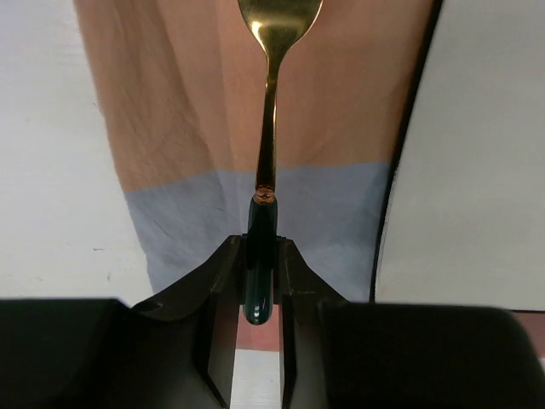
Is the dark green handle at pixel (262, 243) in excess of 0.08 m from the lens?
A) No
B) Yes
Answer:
B
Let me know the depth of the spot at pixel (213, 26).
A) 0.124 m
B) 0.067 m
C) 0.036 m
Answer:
A
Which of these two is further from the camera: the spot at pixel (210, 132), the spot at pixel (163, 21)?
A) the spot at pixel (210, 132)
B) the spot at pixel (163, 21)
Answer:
A
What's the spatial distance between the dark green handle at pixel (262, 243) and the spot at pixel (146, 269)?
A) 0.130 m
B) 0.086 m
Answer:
A
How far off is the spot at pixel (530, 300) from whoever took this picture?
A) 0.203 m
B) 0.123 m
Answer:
A
